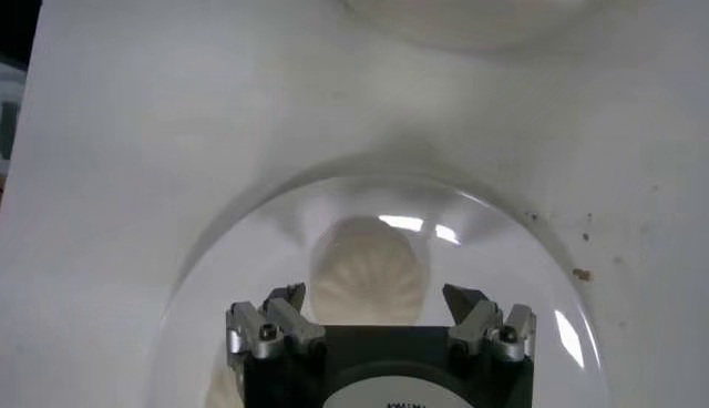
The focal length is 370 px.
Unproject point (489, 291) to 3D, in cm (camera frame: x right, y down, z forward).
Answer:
(9.7, 6.1, 27.2)

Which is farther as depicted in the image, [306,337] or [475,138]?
[475,138]

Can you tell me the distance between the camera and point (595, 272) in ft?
0.93

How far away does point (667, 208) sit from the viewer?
0.29 metres

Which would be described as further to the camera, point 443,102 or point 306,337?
point 443,102

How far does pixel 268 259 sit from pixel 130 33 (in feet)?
0.69

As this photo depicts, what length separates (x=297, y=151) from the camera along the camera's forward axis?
283 millimetres

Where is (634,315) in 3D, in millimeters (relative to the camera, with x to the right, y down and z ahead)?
(212, 82, 281)

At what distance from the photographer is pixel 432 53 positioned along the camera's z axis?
0.963 feet

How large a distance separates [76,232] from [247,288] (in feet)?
0.45

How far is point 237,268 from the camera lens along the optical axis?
25.8cm

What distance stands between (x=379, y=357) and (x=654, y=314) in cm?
26.0

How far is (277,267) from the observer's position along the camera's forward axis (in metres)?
0.27

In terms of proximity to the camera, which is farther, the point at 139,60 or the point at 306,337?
the point at 139,60

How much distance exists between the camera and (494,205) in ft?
0.93

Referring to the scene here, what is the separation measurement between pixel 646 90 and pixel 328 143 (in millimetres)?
262

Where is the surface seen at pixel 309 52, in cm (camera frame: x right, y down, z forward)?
(-3.9, -12.3, 29.0)

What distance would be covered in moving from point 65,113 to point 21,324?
0.519 feet

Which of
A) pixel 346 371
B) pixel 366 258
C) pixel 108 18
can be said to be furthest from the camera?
pixel 108 18

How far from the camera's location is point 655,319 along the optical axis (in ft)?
0.92

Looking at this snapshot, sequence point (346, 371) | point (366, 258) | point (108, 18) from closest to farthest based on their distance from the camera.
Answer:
point (346, 371) → point (366, 258) → point (108, 18)

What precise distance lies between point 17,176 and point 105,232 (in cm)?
7.9

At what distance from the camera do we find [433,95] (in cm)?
29.1
